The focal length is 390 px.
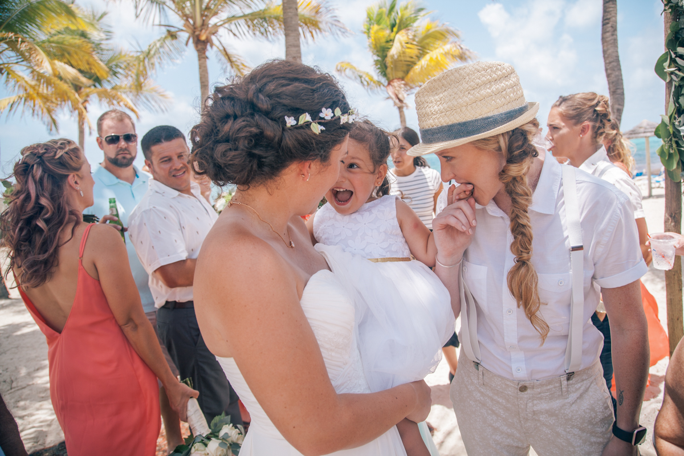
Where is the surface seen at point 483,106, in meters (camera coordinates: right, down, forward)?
(0.60, -0.51, 1.63)

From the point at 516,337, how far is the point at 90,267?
238cm

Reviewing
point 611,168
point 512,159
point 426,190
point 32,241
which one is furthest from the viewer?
point 426,190

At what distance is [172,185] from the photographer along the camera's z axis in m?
3.78

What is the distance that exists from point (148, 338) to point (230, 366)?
5.01ft

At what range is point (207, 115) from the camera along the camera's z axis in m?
1.50

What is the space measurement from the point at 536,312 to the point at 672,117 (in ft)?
5.81

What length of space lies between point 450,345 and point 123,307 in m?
3.45

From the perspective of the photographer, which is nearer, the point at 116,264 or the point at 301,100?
the point at 301,100

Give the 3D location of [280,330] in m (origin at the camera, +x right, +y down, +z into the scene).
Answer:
(-0.18, 0.31, 1.16)

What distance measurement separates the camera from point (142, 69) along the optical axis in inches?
591

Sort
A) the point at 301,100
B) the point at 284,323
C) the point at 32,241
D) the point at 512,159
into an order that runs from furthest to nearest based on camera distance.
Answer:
the point at 32,241 → the point at 512,159 → the point at 301,100 → the point at 284,323

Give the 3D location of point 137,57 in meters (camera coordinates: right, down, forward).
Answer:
(-7.78, -6.48, 14.78)

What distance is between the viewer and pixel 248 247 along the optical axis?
124 cm

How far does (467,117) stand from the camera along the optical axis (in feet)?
5.41

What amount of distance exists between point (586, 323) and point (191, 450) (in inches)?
89.3

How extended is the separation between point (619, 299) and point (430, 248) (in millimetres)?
882

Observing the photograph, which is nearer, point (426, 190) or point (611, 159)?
point (611, 159)

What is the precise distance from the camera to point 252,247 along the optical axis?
1247 millimetres

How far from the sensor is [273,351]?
1150mm

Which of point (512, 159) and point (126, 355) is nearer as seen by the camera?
point (512, 159)

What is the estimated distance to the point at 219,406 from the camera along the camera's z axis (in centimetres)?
360

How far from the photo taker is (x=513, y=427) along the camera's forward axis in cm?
188
